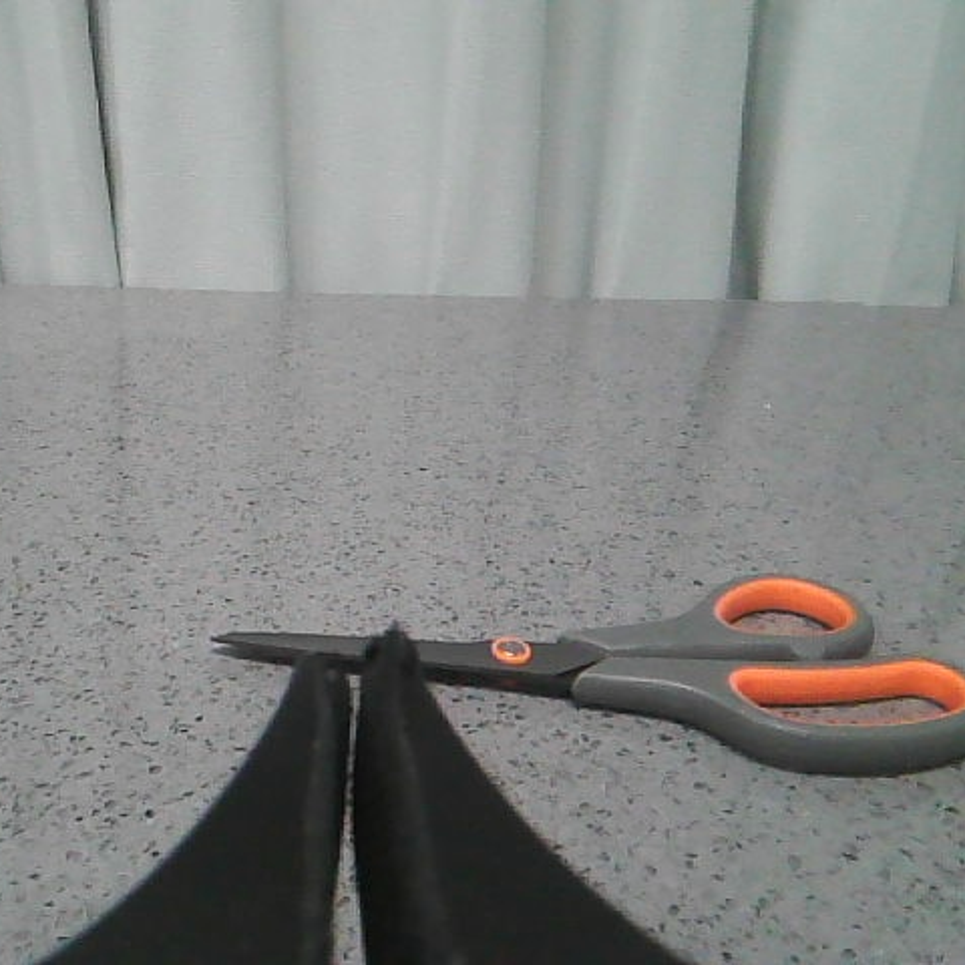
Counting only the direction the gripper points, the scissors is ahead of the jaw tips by 123 mm.
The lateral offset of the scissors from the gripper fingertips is 95 mm to the right.
